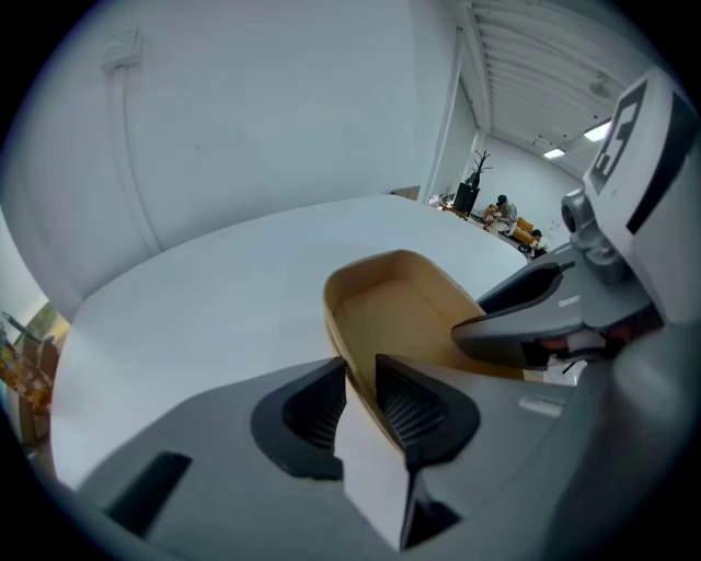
Say the depth of the surface at column 342, row 323. (Unit: cm)

Depth: 14.9 centimeters.

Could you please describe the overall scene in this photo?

A robot's gripper is holding the edge of a tan, rounded rectangular tray above a white table, with another robotic arm reaching in from the right. A plain white wall stands behind the table. In the background on the right, the room opens up to an area with ceiling lights and what looks like a seated person.

How far away does the surface at column 422, row 167 sit from the point where this was shot in cm?

Estimated at 107.5 centimeters.

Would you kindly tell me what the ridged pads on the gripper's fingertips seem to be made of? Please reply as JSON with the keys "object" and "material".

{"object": "gripper fingertip pads", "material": "black rubber or plastic"}

Estimate how far the tan container seen at column 405, row 319 lies from the surface at column 244, row 264 in the physical scene. (Unit: cm)

Looks like 26.8 centimeters.

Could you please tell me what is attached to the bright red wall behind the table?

The wall is actually white; a white box and conduit are attached.

Looking at this photo, is the tan container seen at column 405, row 319 or the surface at column 325, row 259 farther from where the picture was taken?

That would be the surface at column 325, row 259.

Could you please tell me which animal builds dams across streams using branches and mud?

The beaver.

